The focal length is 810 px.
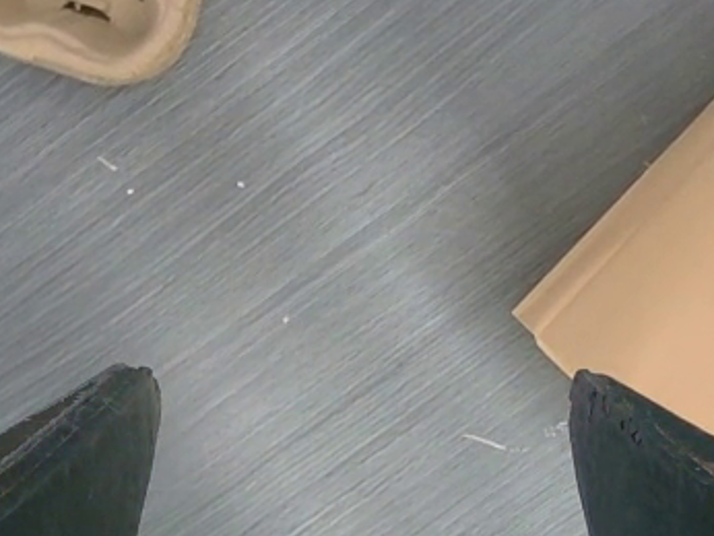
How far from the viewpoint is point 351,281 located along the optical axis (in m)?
0.421

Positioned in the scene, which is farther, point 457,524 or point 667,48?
point 457,524

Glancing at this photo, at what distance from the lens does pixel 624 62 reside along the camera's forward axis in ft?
1.347

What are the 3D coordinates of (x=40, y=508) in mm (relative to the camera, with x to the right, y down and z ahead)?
(-38, 29, 97)

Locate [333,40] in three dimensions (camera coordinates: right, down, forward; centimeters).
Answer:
(-1.2, -11.3, 40.6)

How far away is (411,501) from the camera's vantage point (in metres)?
0.437

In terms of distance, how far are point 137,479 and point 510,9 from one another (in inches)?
13.24

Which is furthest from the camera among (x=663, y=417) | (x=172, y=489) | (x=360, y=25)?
(x=172, y=489)

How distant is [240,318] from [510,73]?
18.7cm

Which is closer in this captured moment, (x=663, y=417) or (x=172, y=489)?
(x=663, y=417)

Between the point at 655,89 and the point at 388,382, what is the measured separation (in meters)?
0.205

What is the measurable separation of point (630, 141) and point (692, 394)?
0.701 feet

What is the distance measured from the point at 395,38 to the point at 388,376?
0.174m

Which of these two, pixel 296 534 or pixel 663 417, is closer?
pixel 663 417

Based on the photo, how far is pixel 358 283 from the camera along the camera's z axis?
42.2cm

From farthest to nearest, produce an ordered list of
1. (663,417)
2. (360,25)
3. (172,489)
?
1. (172,489)
2. (360,25)
3. (663,417)

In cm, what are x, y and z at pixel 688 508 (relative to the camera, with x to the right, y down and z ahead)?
(3.9, 2.8, 9.3)

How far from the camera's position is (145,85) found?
0.407m

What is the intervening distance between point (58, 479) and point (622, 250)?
1.009 ft

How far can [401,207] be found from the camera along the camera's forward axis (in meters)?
0.417

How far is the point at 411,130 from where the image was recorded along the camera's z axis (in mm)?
412

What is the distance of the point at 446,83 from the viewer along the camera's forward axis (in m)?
0.410

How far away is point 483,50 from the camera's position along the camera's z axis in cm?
40.8
